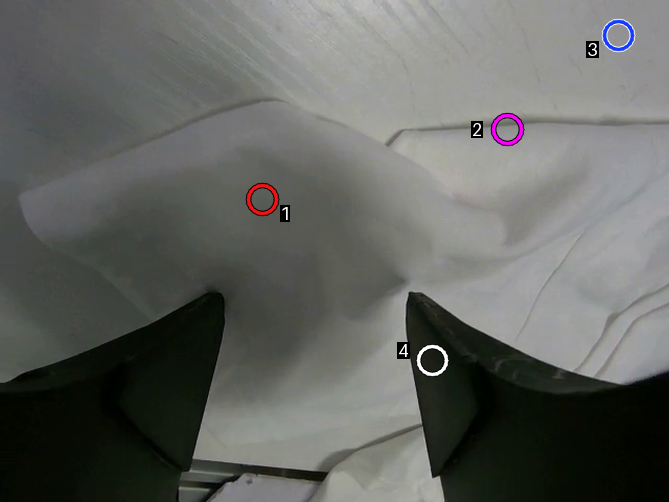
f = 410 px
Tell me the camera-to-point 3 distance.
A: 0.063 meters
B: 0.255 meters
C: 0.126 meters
C
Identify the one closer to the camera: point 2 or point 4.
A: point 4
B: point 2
A
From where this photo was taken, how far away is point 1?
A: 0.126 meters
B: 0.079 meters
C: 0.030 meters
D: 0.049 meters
A
